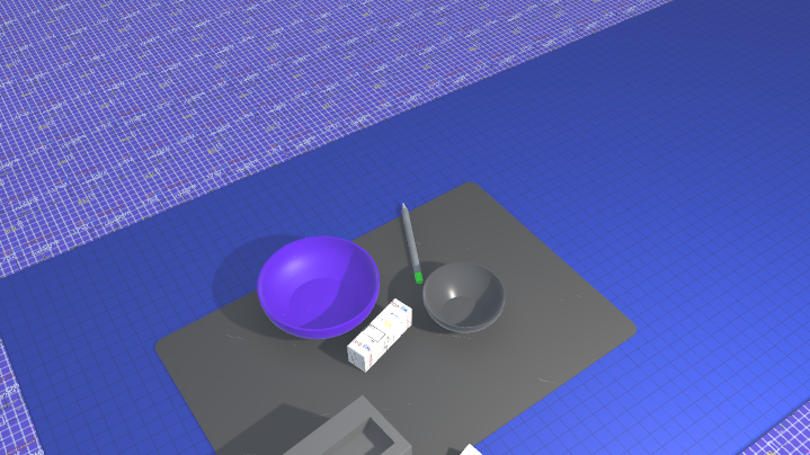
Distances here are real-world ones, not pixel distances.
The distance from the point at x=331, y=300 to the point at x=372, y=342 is 104 mm.
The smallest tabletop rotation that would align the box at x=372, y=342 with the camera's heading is 38 deg.
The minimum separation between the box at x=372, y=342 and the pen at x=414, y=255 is 53 mm.
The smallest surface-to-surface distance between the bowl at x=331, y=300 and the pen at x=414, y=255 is 55 mm.
